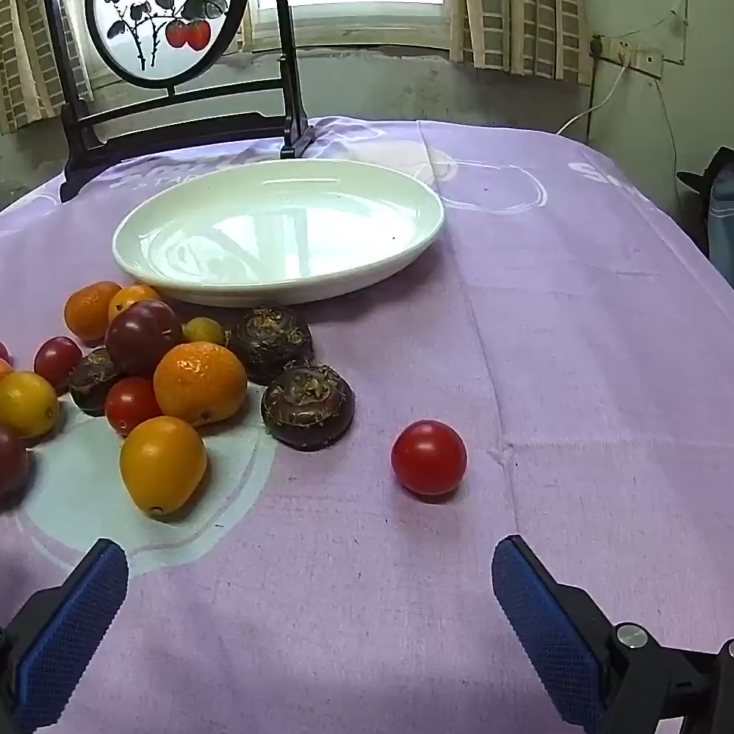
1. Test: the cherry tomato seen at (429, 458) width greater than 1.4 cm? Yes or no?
yes
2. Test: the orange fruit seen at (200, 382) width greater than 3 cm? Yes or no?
yes
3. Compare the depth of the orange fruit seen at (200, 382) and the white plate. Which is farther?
white plate
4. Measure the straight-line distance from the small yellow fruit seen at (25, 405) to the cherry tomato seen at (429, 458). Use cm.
20.0
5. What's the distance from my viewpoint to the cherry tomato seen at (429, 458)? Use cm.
16.8
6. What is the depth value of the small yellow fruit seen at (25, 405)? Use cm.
20.4
